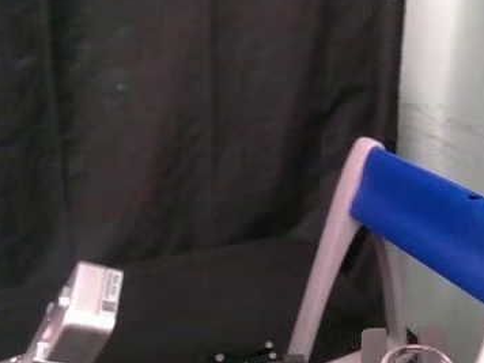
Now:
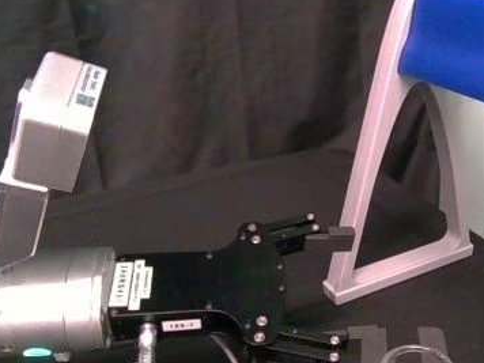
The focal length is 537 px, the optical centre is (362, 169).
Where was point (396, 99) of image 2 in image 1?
[347, 236]
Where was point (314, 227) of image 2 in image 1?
[272, 355]
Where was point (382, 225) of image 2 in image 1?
[331, 322]
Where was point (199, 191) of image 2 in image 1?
[164, 279]
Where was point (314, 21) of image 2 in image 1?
[280, 125]
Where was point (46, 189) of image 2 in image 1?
out of view
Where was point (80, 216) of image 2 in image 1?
hidden
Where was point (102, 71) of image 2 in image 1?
[120, 275]
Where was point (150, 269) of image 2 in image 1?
out of view
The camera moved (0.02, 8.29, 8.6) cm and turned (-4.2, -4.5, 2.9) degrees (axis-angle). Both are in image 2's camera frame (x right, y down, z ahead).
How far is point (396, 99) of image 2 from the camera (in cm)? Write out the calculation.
Match in image 1: (347, 236)
Lens distortion: small
With the camera's turn undone = (347, 236) rotated by (4.2, 4.5, -2.9) degrees = (392, 196)
Shift in y = 196 - 99 = 97 px
Pixels from centre = 196 - 169 = 27 px
Depth = (focal length * move down - pixels from centre * move ahead) / shift = (537 * 8.29 - 27 * 8.6) / 97 = (4451.73 - 232.2) / 97 = 4219.53 / 97 = 43.5 cm
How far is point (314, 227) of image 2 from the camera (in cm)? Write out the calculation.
Match in image 1: (272, 355)
Lens distortion: small
With the camera's turn undone = (272, 355) rotated by (4.2, 4.5, -2.9) degrees = (325, 314)
Shift in y = 314 - 227 = 87 px
Pixels from centre = 314 - 169 = 145 px
Depth = (focal length * move down - pixels from centre * move ahead) / shift = (537 * 8.29 - 145 * 8.6) / 87 = (4451.73 - 1247) / 87 = 3204.73 / 87 = 36.8 cm
